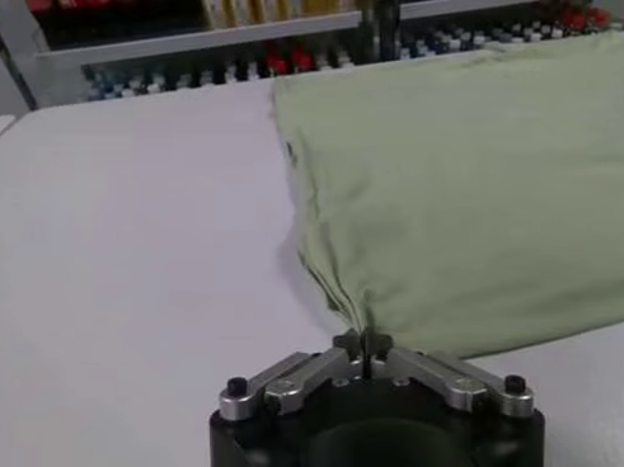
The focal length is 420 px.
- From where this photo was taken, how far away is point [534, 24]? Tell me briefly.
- It's roughly 1386 mm from the lens.
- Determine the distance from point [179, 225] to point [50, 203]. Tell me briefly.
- 145 mm
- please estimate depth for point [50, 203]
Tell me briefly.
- Close to 404 mm.
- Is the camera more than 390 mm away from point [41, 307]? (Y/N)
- N.
